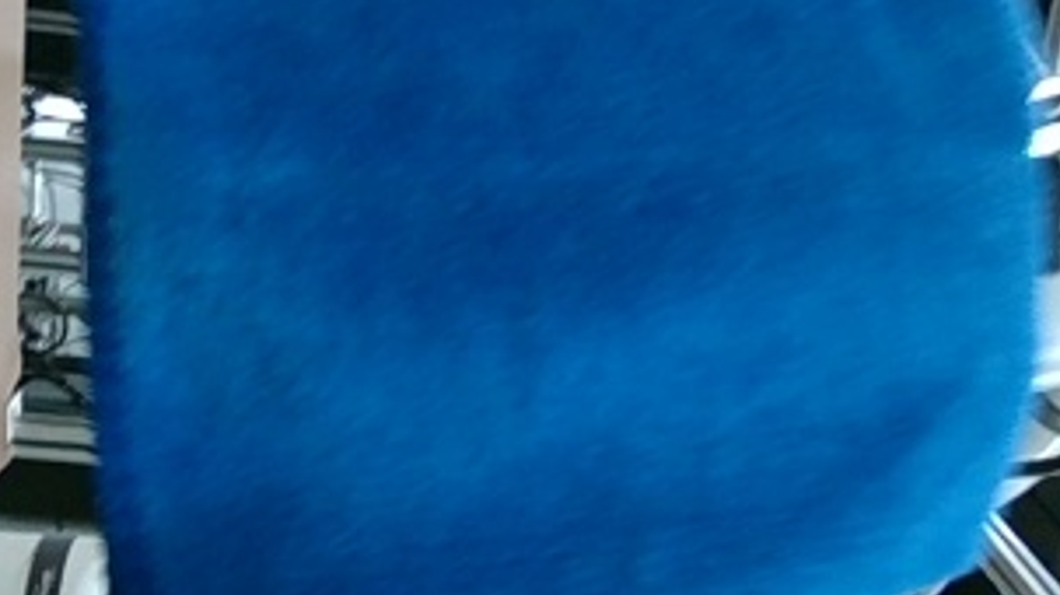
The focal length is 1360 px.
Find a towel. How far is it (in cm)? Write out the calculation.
Location: (536, 201)
Edge pixels: (89, 212), (1040, 173)
Span in the image = sqrt((1040 - 89)^2 + (212 - 173)^2) = 952 px
Real span ≈ 13.7 cm
Depth = focal length * real span / span in the image = 1360 * 13.7 / 952 = 19.6 cm
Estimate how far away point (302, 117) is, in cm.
17.9
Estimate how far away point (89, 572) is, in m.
0.829
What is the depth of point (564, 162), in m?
0.186
